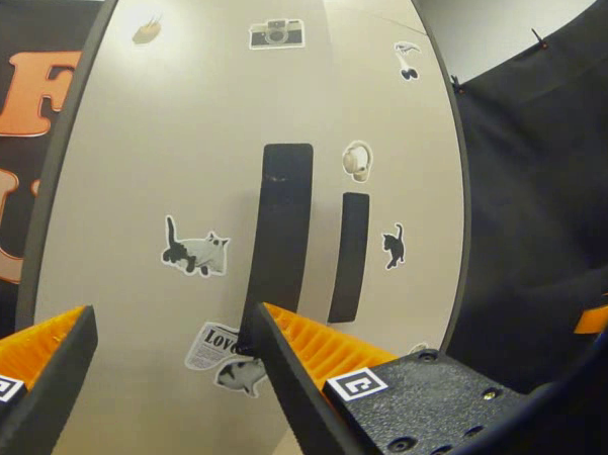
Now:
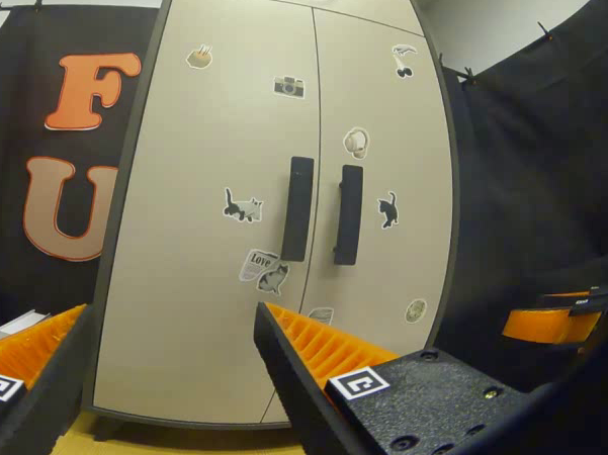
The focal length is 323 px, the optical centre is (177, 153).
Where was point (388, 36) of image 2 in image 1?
[389, 32]
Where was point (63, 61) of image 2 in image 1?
[13, 58]
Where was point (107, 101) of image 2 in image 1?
[57, 104]
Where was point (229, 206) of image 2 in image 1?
[183, 246]
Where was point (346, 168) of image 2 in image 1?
[344, 194]
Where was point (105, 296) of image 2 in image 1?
hidden
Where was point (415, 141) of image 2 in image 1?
[422, 156]
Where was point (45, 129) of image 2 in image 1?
out of view
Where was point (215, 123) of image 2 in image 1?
[169, 132]
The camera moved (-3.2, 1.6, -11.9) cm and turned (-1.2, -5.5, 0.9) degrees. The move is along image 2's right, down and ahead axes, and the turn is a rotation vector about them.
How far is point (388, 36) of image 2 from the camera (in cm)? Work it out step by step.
Same point in image 1: (389, 32)
Lens distortion: too large to triangulate
Depth ≈ 49.6 cm
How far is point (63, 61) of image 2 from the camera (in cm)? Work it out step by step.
Same point in image 1: (13, 58)
Lens distortion: too large to triangulate
Depth ≈ 107.4 cm
